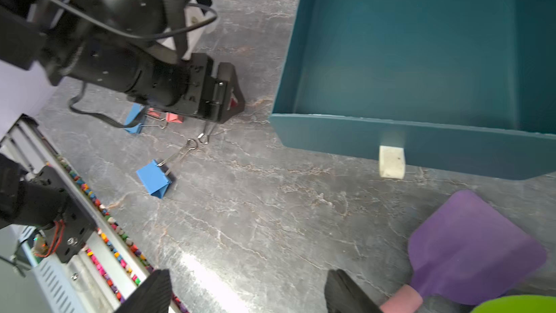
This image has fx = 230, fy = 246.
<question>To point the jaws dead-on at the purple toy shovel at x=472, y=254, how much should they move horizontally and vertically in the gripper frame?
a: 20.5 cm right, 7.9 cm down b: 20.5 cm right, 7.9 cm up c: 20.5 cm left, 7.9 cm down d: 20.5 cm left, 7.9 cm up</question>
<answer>a</answer>
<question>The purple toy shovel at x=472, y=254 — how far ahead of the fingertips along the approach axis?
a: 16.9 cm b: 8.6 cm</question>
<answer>b</answer>
